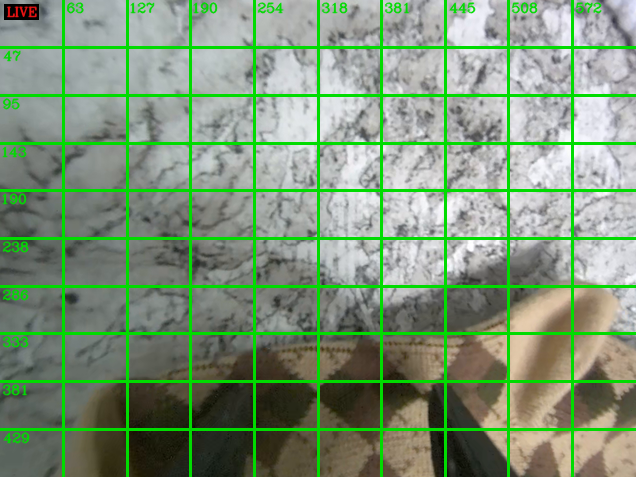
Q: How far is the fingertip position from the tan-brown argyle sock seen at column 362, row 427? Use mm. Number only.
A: 11
